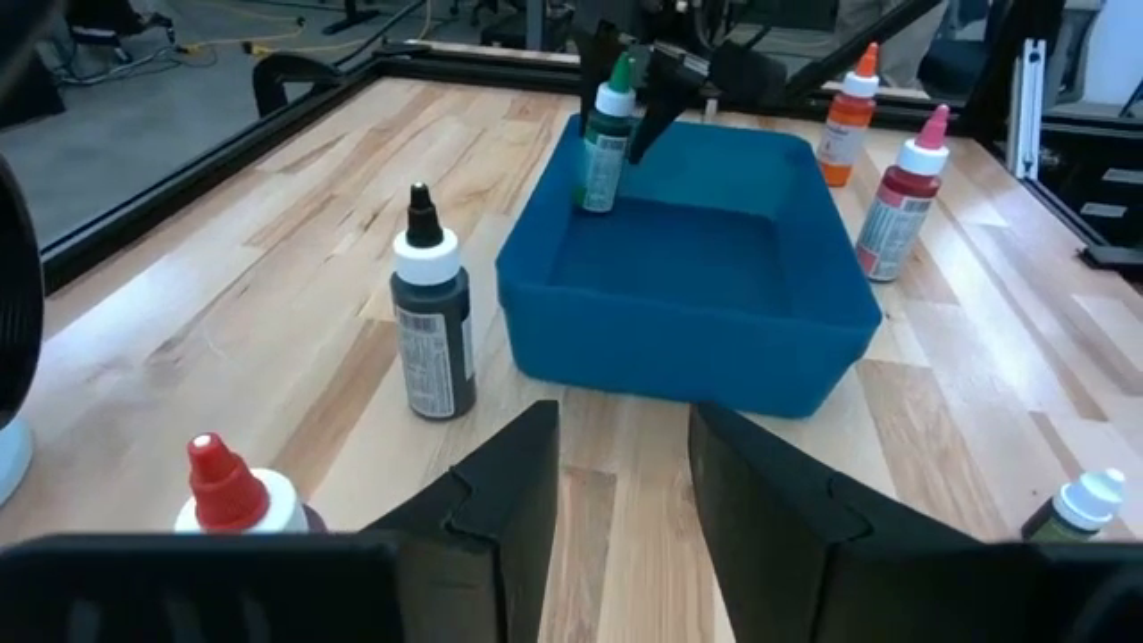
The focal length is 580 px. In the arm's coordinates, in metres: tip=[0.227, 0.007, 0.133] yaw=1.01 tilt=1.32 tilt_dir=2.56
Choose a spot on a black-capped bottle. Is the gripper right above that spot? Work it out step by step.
Black-capped bottle: at (433, 322)
Spot straight below the gripper: below the image
Offset right in the image ≈ -0.068 m
Offset up in the image ≈ 0.133 m
Image right, in the arm's axes = (cos(yaw), sin(yaw)) = (cos(1.01), sin(1.01)) = (0.532, 0.847)
Image up, in the arm's axes = (-sin(yaw), cos(yaw)) = (-0.847, 0.532)
Move = offset right × image right + offset up × image up = -0.068 × (0.532, 0.847) + 0.133 × (-0.847, 0.532) = (-0.149, 0.013) m
New position = tip + move = (0.227, 0.007) + (-0.149, 0.013) = (0.078, 0.020) m
Distance to move = √((-0.149)² + 0.013²) = 0.150 m
Lined up (within 0.02 m)? 0.150 ≥ 0.02, so no
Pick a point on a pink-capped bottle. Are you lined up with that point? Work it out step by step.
Pink-capped bottle: at (901, 193)
Spot straight below the gripper: below the image
Offset right in the image ≈ 0.206 m
Offset up in the image ≈ 0.283 m
Image right, in the arm's axes = (cos(yaw), sin(yaw)) = (cos(1.01), sin(1.01)) = (0.532, 0.847)
Image up, in the arm's axes = (-sin(yaw), cos(yaw)) = (-0.847, 0.532)
Move = offset right × image right + offset up × image up = 0.206 × (0.532, 0.847) + 0.283 × (-0.847, 0.532) = (-0.130, 0.325) m
New position = tip + move = (0.227, 0.007) + (-0.130, 0.325) = (0.097, 0.332) m
Distance to move = √((-0.130)² + 0.325²) = 0.350 m
Lined up (within 0.02 m)? 0.350 ≥ 0.02, so no
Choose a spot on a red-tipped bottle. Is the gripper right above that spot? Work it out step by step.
Red-tipped bottle: at (225, 492)
Spot straight below the gripper: below the image
Offset right in the image ≈ -0.086 m
Offset up in the image ≈ 0.006 m
Image right, in the arm's axes = (cos(yaw), sin(yaw)) = (cos(1.01), sin(1.01)) = (0.532, 0.847)
Image up, in the arm's axes = (-sin(yaw), cos(yaw)) = (-0.847, 0.532)
Move = offset right × image right + offset up × image up = -0.086 × (0.532, 0.847) + 0.006 × (-0.847, 0.532) = (-0.051, -0.070) m
New position = tip + move = (0.227, 0.007) + (-0.051, -0.070) = (0.176, -0.063) m
Distance to move = √((-0.051)² + (-0.070)²) = 0.087 m
Lined up (within 0.02 m)? 0.087 ≥ 0.02, so no
